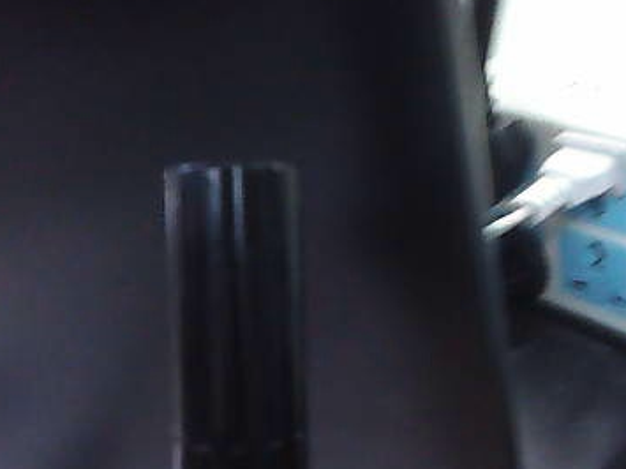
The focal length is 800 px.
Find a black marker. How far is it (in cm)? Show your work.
Position in the image: (235, 418)
Edge pixels: (174, 450), (306, 447)
Apparent size = sqrt((306 - 174)^2 + (450 - 447)^2) = 132 px
Physical size ≈ 1.4 cm
Distance from the camera = focal length * physical size / apparent size = 800 * 1.4 / 132 = 8.5 cm
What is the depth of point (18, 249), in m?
0.155
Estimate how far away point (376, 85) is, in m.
0.116
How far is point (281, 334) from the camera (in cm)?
8.3
